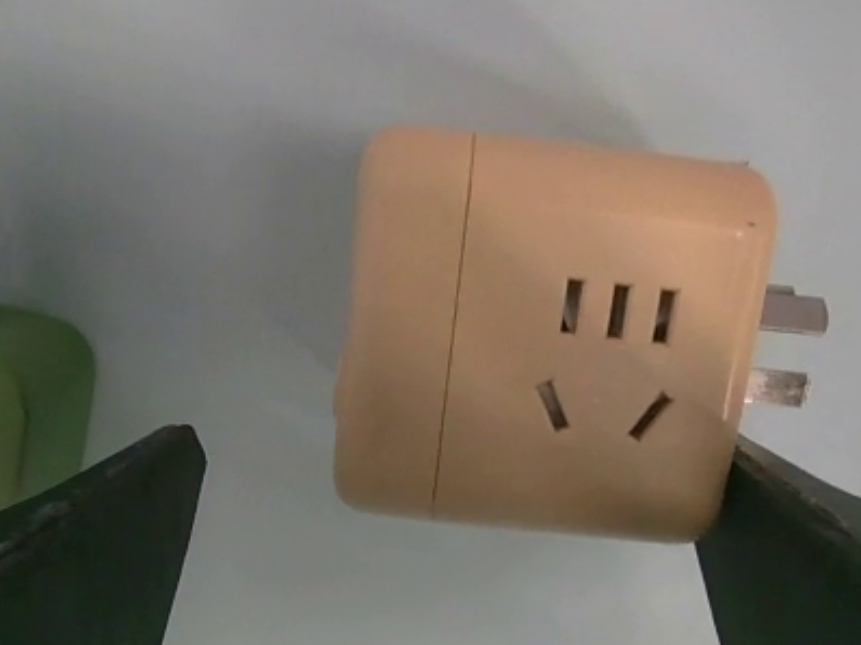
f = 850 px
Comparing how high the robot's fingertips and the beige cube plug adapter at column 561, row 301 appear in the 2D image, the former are lower.
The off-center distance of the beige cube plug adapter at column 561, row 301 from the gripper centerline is 19 mm to the right.
